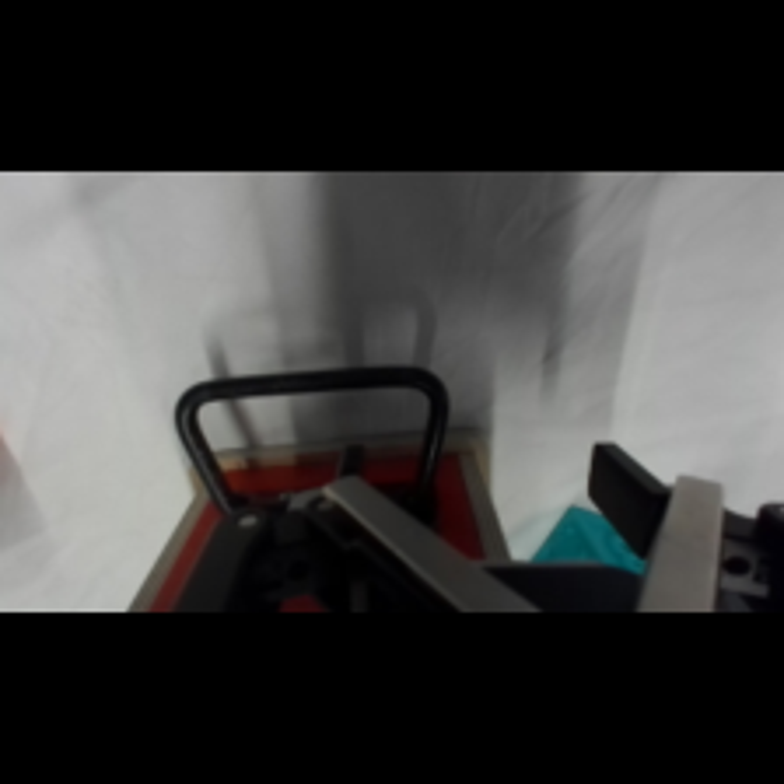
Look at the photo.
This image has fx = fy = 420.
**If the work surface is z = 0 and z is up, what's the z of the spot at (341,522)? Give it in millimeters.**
111 mm

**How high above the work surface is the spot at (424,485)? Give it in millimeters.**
51 mm

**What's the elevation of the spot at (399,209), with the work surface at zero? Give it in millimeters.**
0 mm

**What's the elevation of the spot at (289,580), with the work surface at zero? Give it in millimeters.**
116 mm

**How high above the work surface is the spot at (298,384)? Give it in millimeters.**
47 mm

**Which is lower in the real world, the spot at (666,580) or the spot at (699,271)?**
The spot at (699,271)

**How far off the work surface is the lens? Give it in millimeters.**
189 mm

